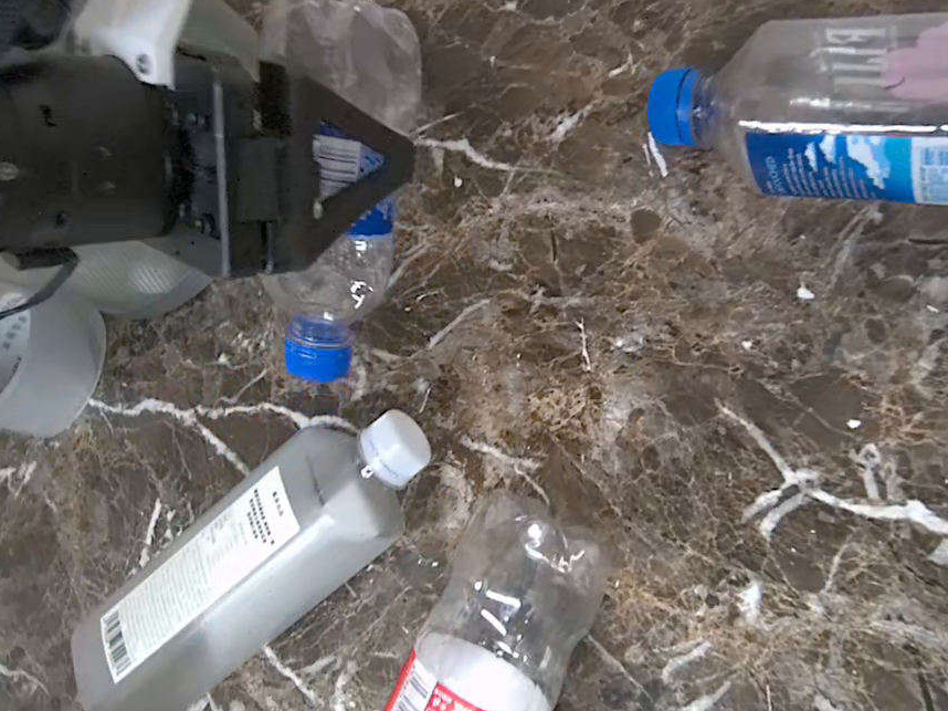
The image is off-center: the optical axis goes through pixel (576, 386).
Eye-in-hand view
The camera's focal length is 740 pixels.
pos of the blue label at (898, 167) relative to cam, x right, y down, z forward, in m 0.115, -0.077, 0.271
